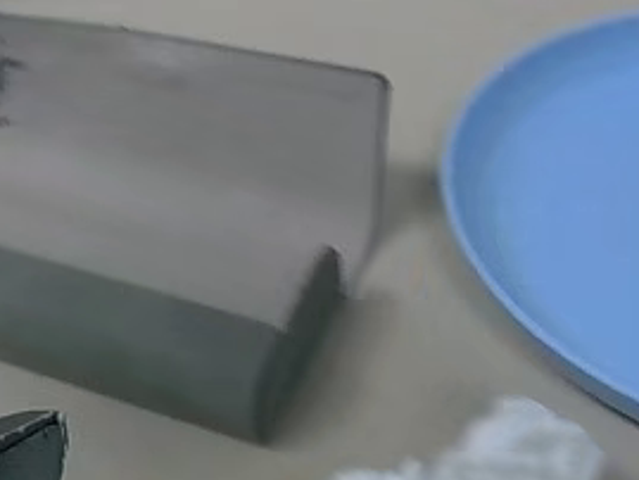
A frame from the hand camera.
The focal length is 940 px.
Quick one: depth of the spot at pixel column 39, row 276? I'd estimate 22 cm.
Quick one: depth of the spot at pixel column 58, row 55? I'd estimate 27 cm.
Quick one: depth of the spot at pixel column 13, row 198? I'd estimate 28 cm.
